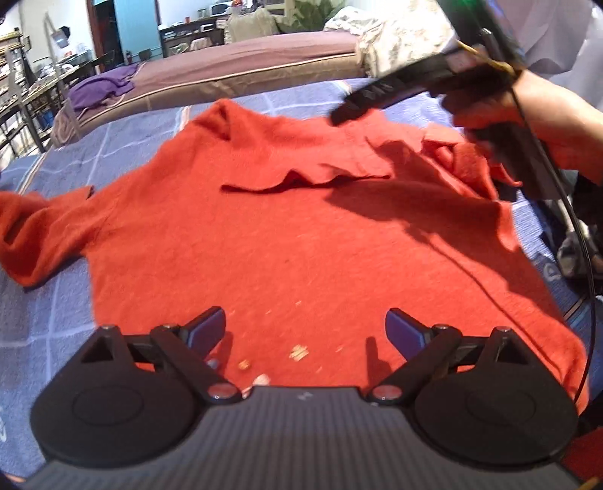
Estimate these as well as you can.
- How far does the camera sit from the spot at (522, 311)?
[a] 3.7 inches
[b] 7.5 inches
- [b]
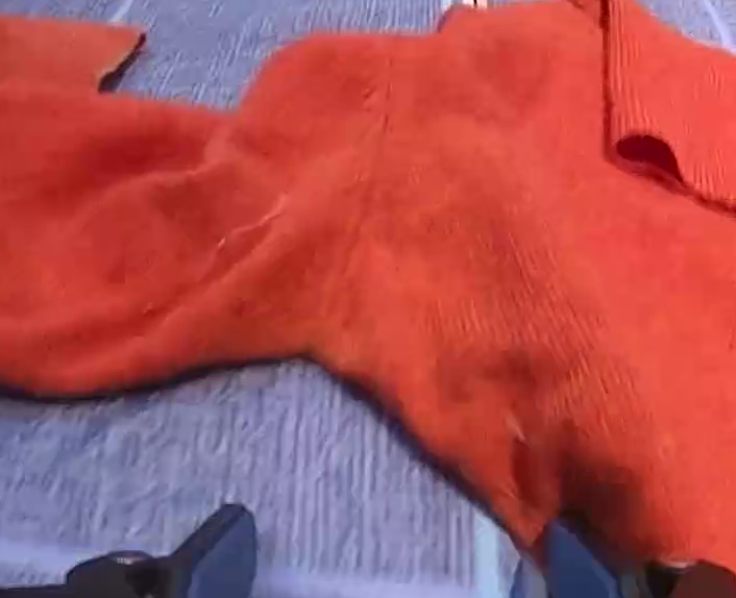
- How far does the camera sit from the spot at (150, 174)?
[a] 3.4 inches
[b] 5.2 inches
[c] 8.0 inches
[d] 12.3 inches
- [c]
